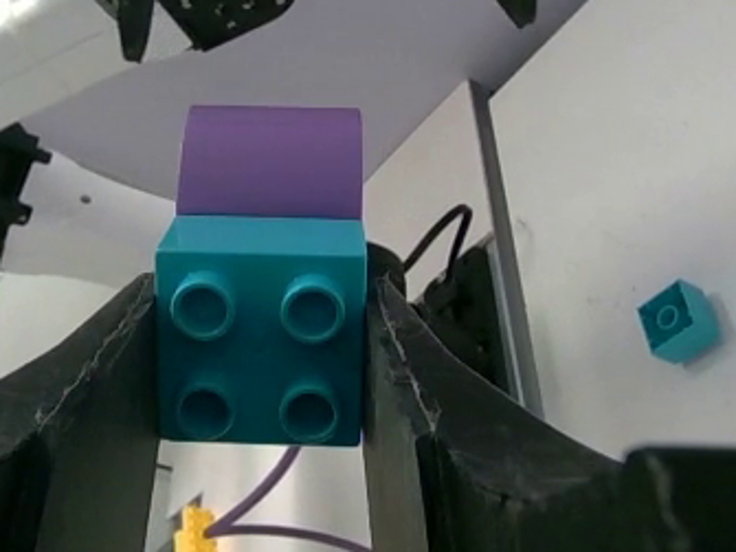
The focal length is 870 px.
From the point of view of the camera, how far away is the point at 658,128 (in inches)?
22.40

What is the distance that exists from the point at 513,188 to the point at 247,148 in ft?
1.82

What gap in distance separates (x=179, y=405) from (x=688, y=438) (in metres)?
0.40

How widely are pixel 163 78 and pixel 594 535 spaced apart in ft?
2.68

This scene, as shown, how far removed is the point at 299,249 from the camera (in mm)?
128

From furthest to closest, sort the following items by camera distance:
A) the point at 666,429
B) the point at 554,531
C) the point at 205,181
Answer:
the point at 666,429 > the point at 205,181 > the point at 554,531

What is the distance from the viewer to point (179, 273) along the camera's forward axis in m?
0.13

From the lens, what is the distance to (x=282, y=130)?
15.1cm

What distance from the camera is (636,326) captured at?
52.6 centimetres

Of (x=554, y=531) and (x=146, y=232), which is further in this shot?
(x=146, y=232)

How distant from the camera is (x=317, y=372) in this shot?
0.13m

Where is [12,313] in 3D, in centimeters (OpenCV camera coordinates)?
(-94.4, 10.0, 223.9)

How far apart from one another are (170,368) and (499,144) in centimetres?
62.4

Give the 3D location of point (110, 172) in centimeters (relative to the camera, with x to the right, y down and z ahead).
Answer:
(-27.6, -11.1, 90.2)

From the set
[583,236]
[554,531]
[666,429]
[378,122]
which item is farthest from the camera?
[378,122]

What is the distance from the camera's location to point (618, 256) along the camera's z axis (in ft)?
1.83

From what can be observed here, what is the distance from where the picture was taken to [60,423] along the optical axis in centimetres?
8.2

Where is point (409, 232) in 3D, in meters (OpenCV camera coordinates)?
(0.037, -0.041, 0.789)

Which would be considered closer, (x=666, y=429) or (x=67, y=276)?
(x=666, y=429)

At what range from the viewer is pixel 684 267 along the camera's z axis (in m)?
0.51

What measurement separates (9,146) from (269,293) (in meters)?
0.42

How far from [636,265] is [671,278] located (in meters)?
0.03

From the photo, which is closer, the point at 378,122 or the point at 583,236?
the point at 583,236
